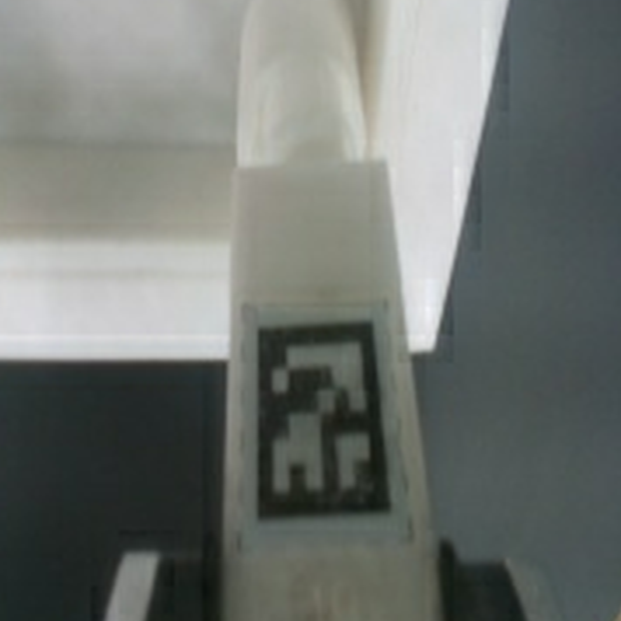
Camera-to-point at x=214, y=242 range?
15.3 centimeters
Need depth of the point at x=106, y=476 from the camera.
24.2 centimeters
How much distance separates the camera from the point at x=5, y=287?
15.2 centimeters
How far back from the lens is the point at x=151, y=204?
15.6 centimeters
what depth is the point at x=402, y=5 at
12.6 centimeters
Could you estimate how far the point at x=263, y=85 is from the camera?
13.1 centimeters
